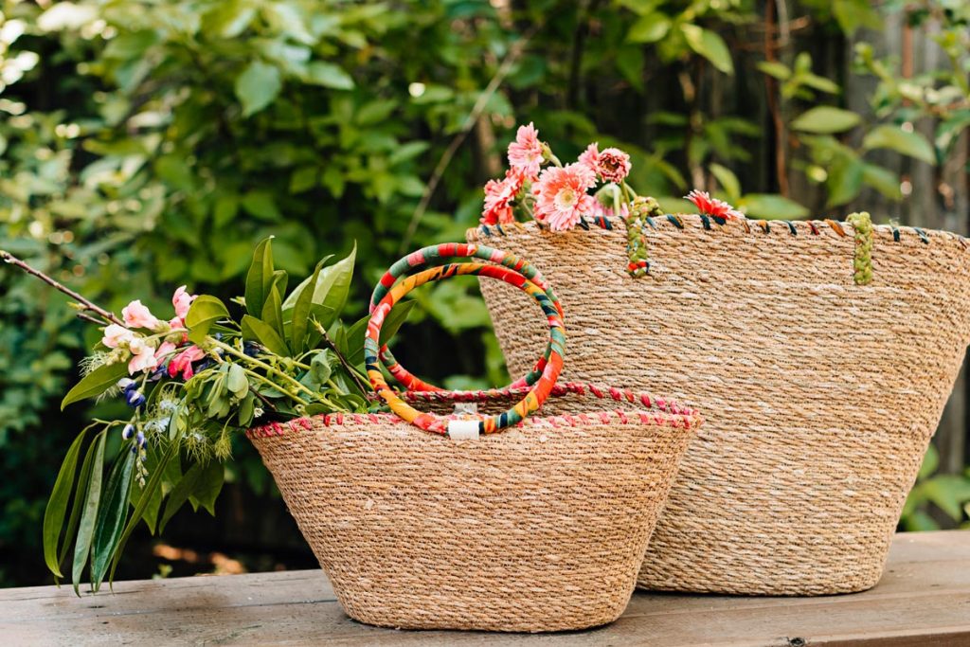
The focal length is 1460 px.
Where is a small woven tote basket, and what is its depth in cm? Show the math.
Position in the image: (482, 489)
Opposite edges: (284, 493), (673, 481)
Apparent size = sqrt((673 - 284)^2 + (493 - 481)^2) = 389 px
Real size: about 30.3 cm
Depth = focal length * real size / apparent size = 1460 * 30.3 / 389 = 113.7 cm
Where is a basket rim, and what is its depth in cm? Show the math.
Position in the image: (615, 417)
Opposite edges: (246, 433), (692, 409)
Apparent size = sqrt((692 - 246)^2 + (433 - 409)^2) = 447 px
Real size: about 35.1 cm
Depth = focal length * real size / apparent size = 1460 * 35.1 / 447 = 114.6 cm
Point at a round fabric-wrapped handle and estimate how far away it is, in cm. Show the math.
Position in the image: (488, 420)
Opposite edges: (364, 354), (564, 347)
Apparent size = sqrt((564 - 364)^2 + (354 - 347)^2) = 200 px
Real size: about 15.7 cm
Depth = focal length * real size / apparent size = 1460 * 15.7 / 200 = 114.6 cm
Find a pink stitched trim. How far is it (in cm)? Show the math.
Position in the image: (529, 421)
Opposite edges: (246, 433), (696, 417)
Apparent size = sqrt((696 - 246)^2 + (433 - 417)^2) = 450 px
Real size: about 34.9 cm
Depth = focal length * real size / apparent size = 1460 * 34.9 / 450 = 113.2 cm
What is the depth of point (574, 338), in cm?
127.5
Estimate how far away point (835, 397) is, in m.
1.25
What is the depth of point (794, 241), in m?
1.23
